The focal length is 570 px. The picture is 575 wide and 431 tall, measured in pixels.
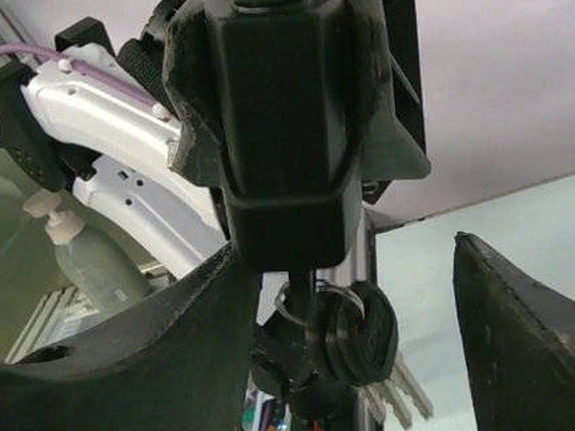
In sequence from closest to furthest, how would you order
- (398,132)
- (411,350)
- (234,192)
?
1. (234,192)
2. (398,132)
3. (411,350)

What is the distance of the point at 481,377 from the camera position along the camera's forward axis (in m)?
0.114

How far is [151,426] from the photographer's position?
2.96 inches

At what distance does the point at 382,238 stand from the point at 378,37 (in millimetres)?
674

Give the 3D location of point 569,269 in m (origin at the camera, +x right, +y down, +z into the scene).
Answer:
(0.301, 0.058, 0.583)

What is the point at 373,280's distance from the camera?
72.0 cm

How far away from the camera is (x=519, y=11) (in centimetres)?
63.1

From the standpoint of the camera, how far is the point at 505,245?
0.651 m

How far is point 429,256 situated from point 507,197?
0.132m

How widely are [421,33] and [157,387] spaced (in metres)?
0.658

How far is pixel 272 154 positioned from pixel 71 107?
1.115 feet

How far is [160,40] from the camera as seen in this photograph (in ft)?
0.918

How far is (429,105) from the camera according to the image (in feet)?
2.364

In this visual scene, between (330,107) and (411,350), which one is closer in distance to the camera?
(330,107)

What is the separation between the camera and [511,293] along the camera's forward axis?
0.317 ft

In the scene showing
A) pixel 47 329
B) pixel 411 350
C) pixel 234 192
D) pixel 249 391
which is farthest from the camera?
pixel 47 329

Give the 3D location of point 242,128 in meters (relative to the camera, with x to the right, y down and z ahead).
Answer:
(-0.007, -0.015, 0.098)

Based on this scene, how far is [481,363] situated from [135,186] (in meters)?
0.414

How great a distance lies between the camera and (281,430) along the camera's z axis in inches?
23.72

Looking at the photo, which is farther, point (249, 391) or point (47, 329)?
point (47, 329)

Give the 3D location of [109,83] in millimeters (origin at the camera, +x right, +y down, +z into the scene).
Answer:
(-120, -91, 402)

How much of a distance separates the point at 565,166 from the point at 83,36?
2.048 feet

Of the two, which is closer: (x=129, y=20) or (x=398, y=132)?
(x=398, y=132)
